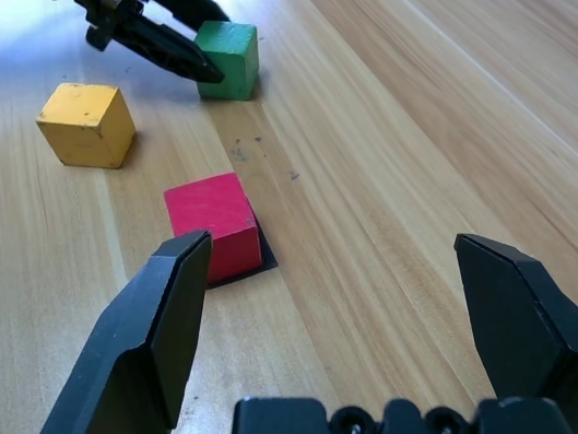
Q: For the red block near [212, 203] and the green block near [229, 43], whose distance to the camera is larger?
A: the green block
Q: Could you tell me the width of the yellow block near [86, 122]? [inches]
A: about 2.3 in
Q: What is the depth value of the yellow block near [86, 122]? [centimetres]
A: about 25.7 cm
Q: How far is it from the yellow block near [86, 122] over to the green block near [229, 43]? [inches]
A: about 4.5 in
